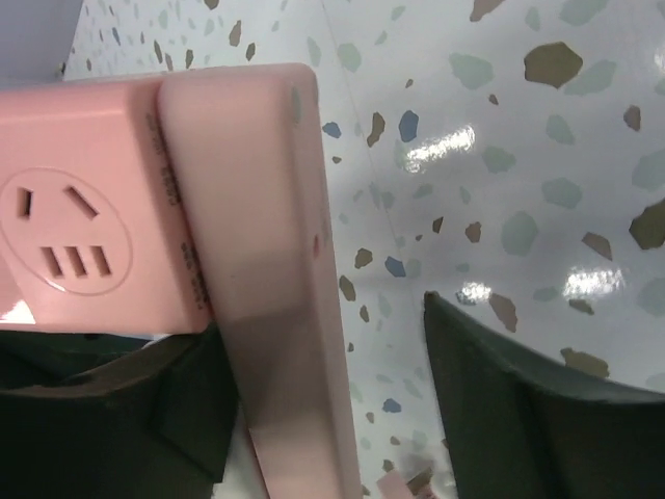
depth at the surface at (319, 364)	110 millimeters.
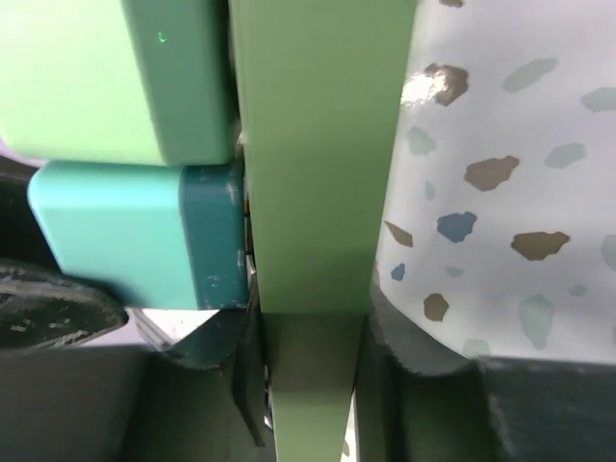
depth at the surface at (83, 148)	73 millimeters.
